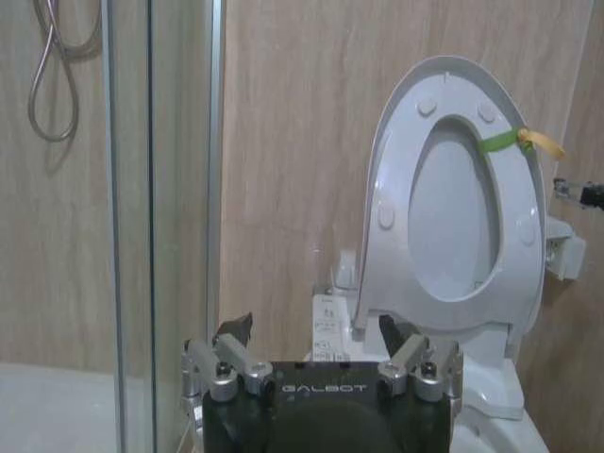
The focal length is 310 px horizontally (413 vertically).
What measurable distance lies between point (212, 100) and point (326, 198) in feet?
1.359

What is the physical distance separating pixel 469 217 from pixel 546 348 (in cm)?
57.8

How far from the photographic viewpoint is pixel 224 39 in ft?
3.058

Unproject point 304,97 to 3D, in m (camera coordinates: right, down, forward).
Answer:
(-0.001, -0.312, 0.952)

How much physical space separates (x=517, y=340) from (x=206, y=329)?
2.664 feet

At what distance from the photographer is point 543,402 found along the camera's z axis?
1.000 m

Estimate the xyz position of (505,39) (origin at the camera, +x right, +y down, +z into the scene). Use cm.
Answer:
(60.4, -43.6, 91.6)

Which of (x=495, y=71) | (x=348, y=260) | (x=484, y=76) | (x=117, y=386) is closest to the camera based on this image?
(x=117, y=386)

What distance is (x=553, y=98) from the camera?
0.947 meters

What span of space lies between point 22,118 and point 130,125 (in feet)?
2.089

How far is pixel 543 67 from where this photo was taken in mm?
930

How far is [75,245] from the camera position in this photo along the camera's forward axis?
100.4 centimetres

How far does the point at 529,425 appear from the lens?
2.173 feet

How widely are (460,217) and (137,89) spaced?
727 millimetres

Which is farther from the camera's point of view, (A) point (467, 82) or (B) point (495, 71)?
(B) point (495, 71)

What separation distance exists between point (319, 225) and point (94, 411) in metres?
0.840

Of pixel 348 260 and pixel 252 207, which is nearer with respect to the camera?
pixel 348 260

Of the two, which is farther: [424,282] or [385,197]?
[424,282]

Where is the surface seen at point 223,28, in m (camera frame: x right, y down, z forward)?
(-0.245, -0.460, 0.925)

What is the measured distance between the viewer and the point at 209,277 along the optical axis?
3.049 ft

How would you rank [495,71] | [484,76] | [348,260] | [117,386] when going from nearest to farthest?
[117,386] < [484,76] < [348,260] < [495,71]

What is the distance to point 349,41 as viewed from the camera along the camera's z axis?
921mm

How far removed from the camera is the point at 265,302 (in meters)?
1.048
